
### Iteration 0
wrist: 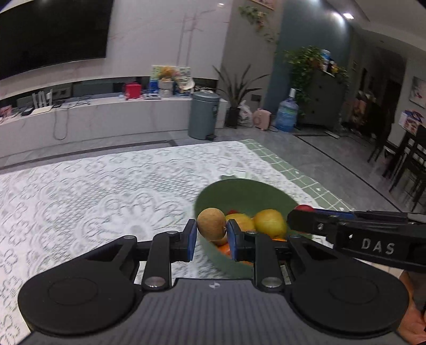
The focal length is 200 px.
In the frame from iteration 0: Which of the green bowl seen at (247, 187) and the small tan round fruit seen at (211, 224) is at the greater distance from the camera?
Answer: The green bowl

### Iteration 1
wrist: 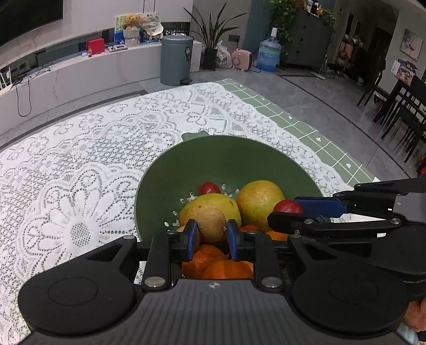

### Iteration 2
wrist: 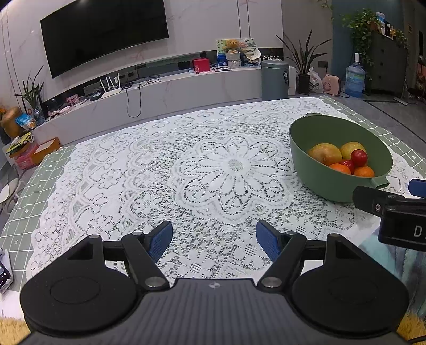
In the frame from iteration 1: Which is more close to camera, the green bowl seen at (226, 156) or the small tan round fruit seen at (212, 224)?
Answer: The small tan round fruit
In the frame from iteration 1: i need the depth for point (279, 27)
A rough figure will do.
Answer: 1.88 meters
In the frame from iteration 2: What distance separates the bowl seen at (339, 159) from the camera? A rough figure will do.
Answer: 0.30 meters
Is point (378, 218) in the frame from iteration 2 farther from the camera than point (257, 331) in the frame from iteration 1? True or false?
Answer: True
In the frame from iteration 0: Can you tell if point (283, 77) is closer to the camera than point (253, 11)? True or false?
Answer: False
